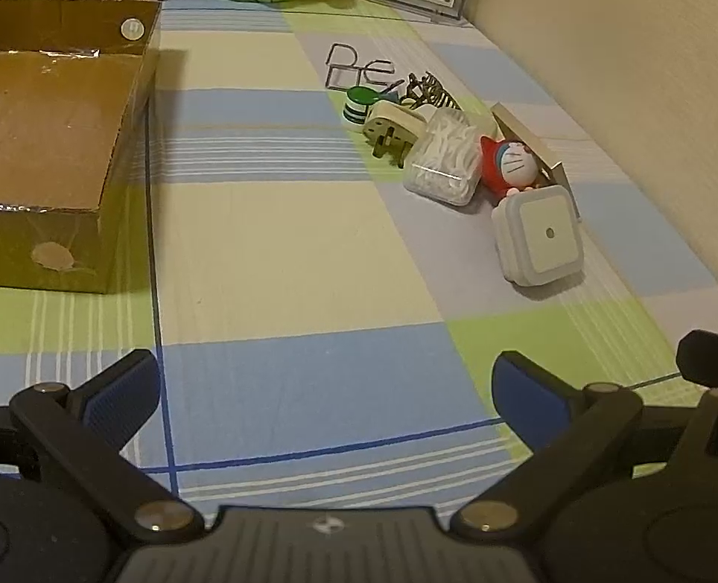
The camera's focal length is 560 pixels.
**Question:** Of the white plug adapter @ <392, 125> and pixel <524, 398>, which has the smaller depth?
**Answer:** pixel <524, 398>

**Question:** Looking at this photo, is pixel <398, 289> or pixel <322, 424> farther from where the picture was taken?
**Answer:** pixel <398, 289>

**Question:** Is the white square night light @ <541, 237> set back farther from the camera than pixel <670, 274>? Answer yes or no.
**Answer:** no

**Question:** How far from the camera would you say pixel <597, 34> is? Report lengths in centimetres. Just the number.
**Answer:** 54.1

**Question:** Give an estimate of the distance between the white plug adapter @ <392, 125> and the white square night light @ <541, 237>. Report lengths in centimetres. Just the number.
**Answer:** 15.8

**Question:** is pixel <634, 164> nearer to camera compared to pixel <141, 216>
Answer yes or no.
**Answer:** no

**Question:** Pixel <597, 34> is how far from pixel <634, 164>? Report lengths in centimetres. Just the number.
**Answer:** 15.6

